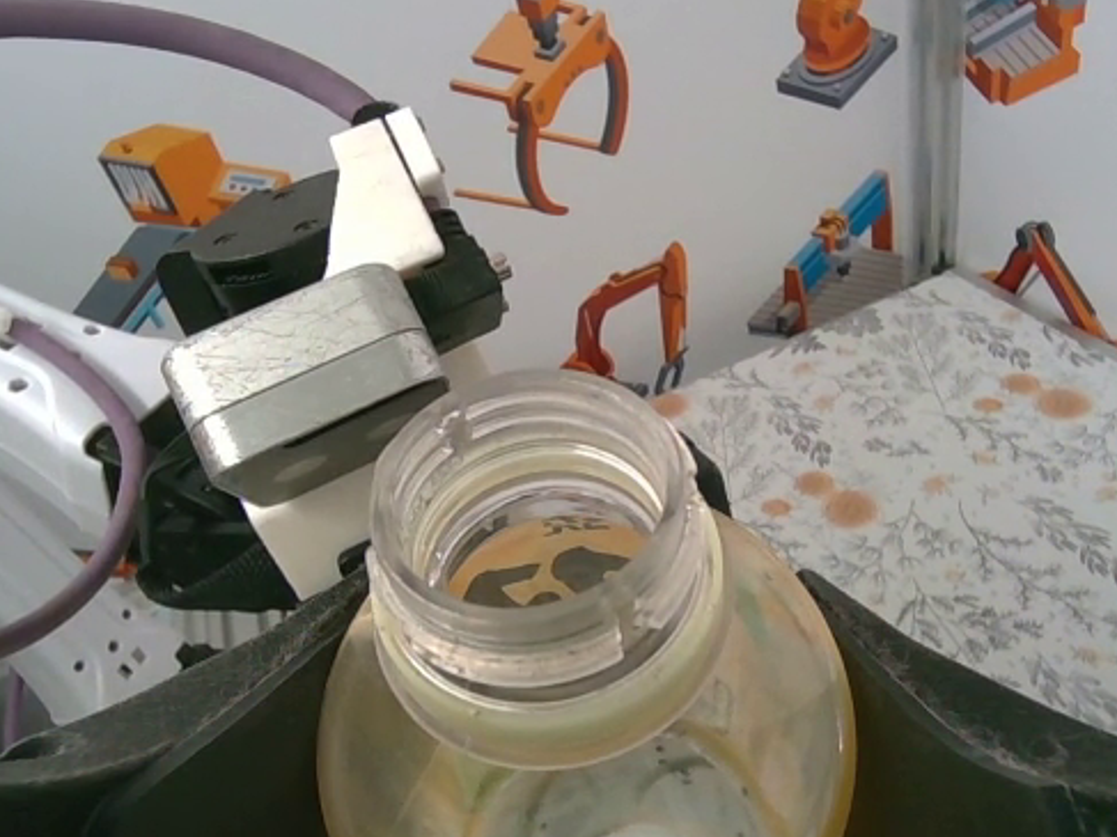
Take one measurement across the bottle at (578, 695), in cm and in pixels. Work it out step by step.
Actual size ≈ 6.0 cm
Opposite edges: (326, 695), (849, 695)
Size in pixels = 849 - 326 = 523 px
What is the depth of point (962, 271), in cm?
93.5
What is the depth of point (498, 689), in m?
0.085
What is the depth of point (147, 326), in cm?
70.9
